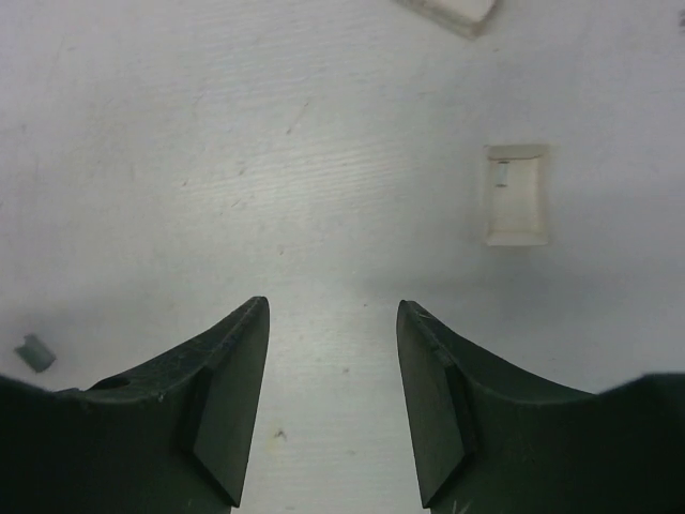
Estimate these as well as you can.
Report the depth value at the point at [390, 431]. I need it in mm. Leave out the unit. 250
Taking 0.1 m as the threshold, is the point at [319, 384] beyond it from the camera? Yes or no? Yes.
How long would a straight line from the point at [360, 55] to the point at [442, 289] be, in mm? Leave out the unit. 137
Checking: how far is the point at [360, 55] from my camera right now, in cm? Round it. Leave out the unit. 23
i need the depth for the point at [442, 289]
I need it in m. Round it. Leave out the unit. 0.24
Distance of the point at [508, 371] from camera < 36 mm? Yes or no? No.
